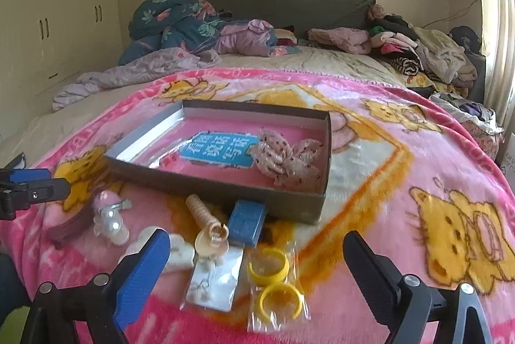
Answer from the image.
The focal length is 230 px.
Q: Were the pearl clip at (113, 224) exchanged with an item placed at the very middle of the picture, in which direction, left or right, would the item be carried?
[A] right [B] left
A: B
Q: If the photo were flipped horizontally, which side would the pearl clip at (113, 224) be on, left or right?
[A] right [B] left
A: A
